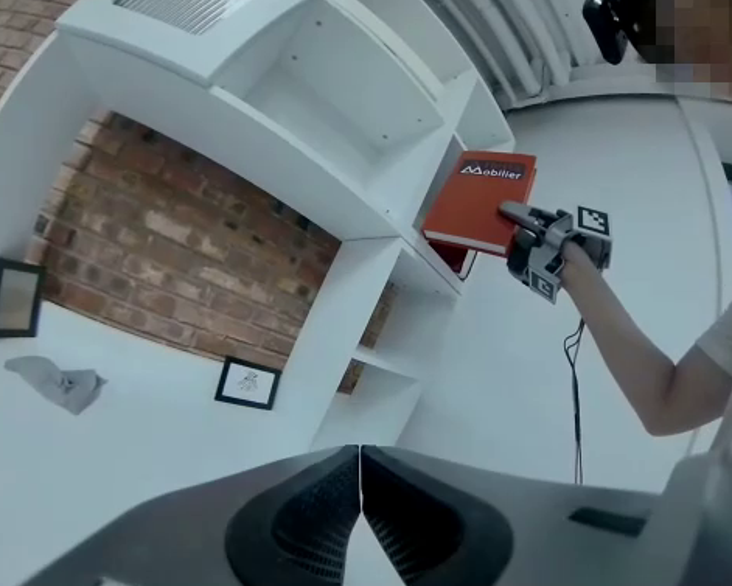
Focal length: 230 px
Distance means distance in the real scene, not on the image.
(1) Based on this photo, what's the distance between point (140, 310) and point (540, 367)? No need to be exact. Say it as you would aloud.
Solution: one hundred eighteen centimetres
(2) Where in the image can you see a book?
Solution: (476, 201)
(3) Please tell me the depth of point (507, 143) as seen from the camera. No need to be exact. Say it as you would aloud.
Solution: seventy-four centimetres
